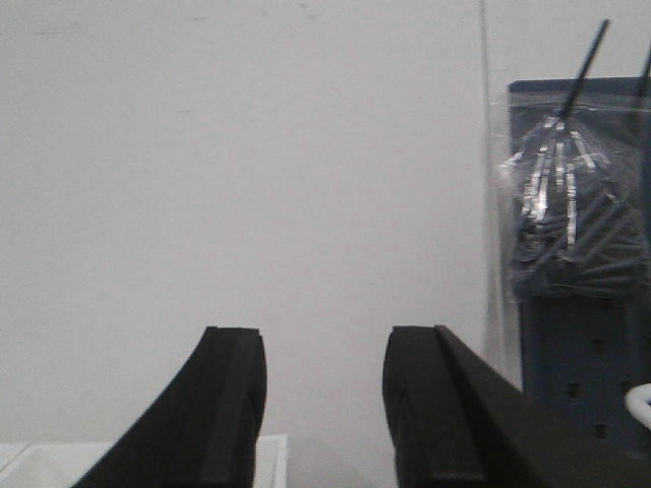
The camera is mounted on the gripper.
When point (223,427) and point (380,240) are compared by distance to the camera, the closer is point (223,427).
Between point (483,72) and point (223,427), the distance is 27.3 inches.
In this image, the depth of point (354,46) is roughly 26.9 inches.
